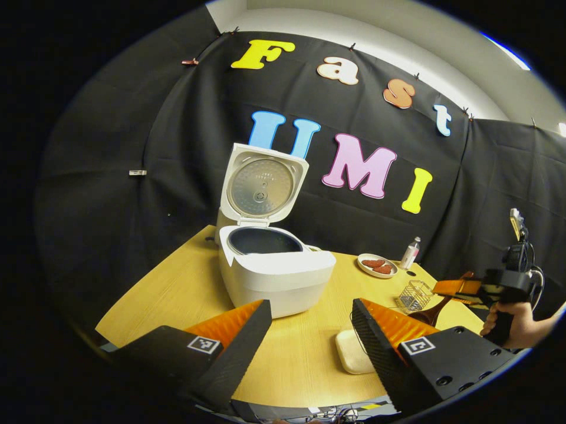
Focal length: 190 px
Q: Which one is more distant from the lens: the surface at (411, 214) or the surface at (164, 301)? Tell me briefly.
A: Farther: the surface at (411, 214)
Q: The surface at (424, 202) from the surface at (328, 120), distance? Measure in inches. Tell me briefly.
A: Best guess: 31.1 inches.
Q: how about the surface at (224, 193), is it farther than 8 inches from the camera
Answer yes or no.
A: yes
